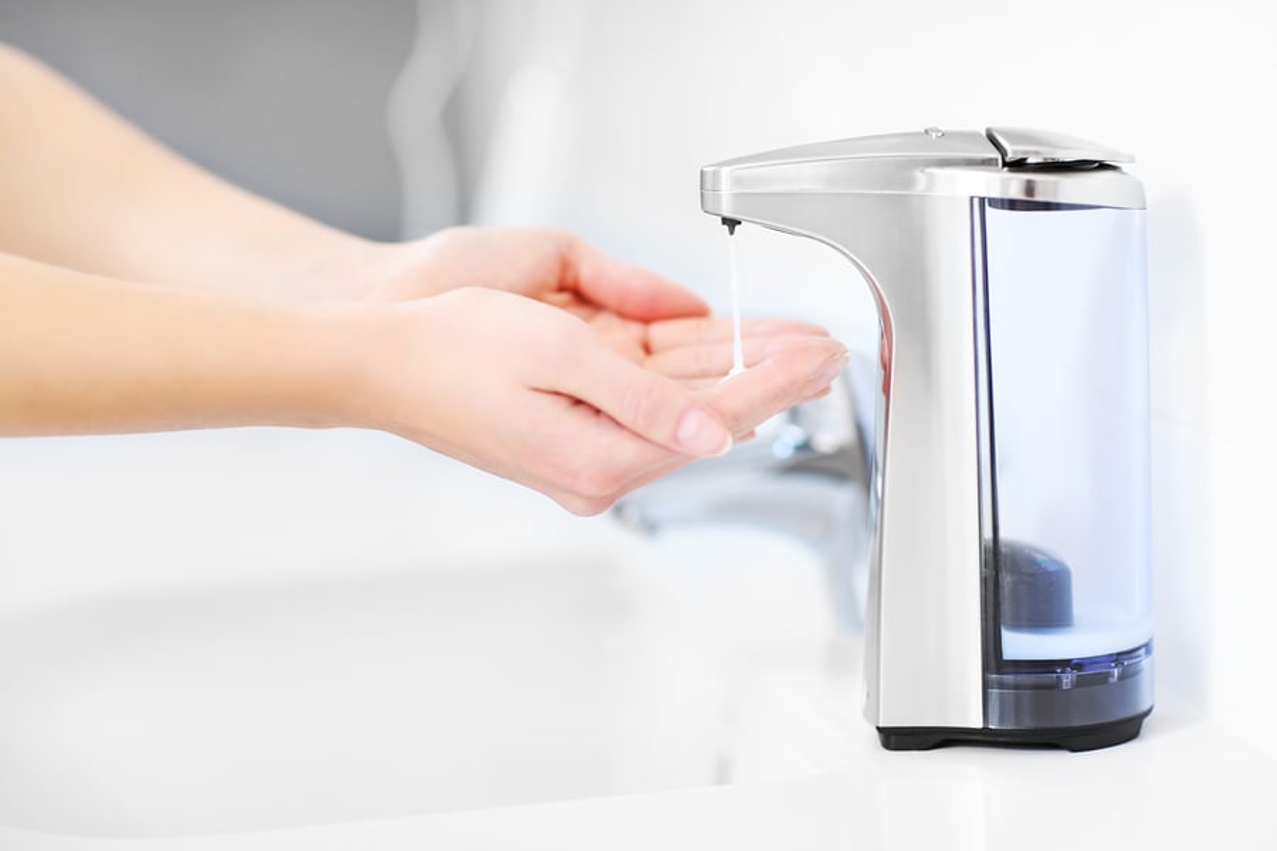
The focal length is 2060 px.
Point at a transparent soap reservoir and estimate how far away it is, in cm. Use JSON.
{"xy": [1067, 460], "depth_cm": 63.8}
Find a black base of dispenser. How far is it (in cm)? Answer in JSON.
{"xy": [1018, 738], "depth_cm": 64.4}
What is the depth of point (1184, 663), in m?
0.691
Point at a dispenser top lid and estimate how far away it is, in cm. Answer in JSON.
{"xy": [940, 166], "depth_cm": 61.7}
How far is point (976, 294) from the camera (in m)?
0.624
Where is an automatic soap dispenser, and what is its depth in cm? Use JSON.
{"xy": [991, 421], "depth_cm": 63.3}
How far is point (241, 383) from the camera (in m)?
0.666
